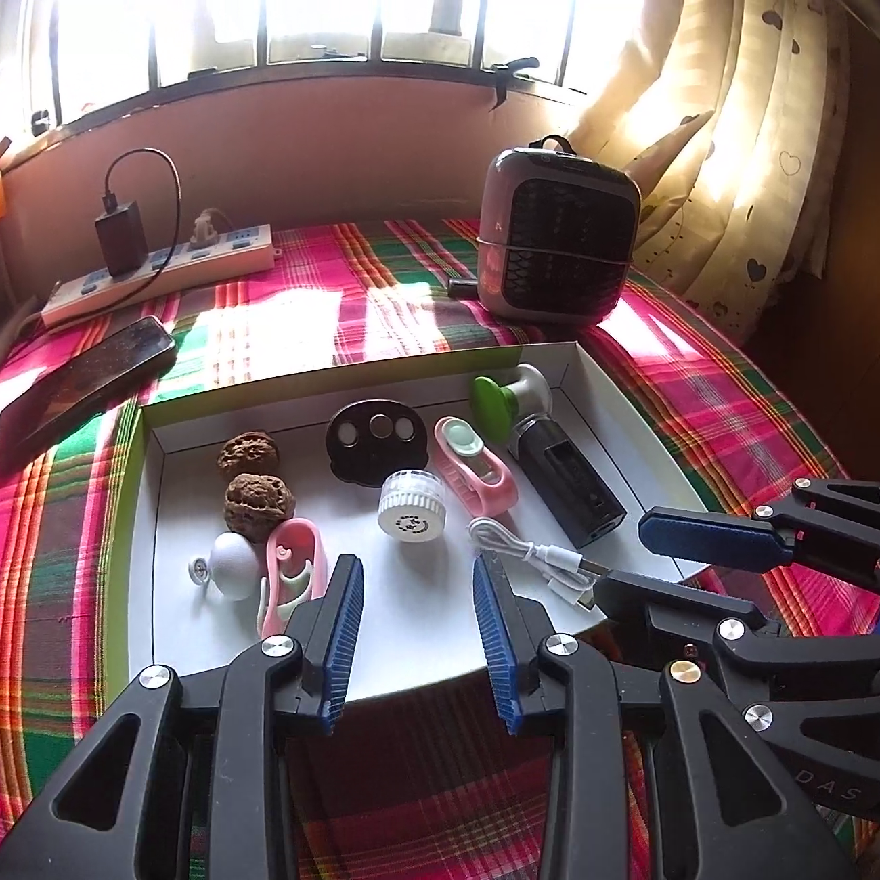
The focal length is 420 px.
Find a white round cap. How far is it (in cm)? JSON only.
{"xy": [411, 504], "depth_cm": 15.3}
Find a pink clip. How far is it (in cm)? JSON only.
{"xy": [473, 462], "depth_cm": 18.2}
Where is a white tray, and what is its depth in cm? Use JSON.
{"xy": [146, 541], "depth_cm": 15.2}
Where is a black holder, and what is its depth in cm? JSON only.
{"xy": [568, 484], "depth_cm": 17.5}
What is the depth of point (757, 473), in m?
0.22
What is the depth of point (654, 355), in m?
0.29
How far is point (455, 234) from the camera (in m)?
0.43
